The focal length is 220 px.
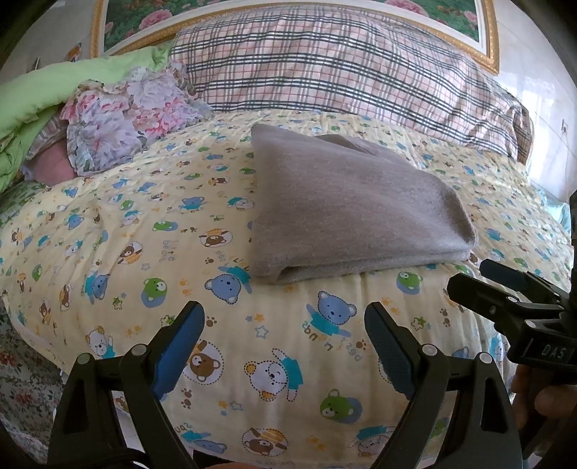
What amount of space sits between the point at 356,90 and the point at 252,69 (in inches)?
12.38

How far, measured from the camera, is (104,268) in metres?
0.163

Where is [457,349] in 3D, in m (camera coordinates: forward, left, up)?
(0.119, -0.135, -0.084)

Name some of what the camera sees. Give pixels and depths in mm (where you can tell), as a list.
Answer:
- plaid pillow (342, 68): 479 mm
- yellow bedspread (145, 234): 204 mm
- green quilt (46, 93)
- floral cushion (133, 123): 395 mm
- grey knitted garment (346, 206): 199 mm

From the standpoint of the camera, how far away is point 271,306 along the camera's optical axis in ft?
0.503

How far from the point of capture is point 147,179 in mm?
322

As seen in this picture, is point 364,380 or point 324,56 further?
point 324,56

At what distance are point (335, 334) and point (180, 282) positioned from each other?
12.4 cm

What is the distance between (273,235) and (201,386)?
5.12 inches

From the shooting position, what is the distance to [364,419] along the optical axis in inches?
3.96

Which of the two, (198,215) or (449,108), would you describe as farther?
(449,108)

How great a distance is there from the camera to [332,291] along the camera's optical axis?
0.531ft

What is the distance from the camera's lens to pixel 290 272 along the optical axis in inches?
6.61

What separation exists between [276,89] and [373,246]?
0.601 m

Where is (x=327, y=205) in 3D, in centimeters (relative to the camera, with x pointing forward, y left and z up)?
(20.1, -4.0, 3.3)

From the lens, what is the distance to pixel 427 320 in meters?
0.142

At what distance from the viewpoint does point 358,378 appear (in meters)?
0.118

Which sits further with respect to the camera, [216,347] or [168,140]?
[168,140]
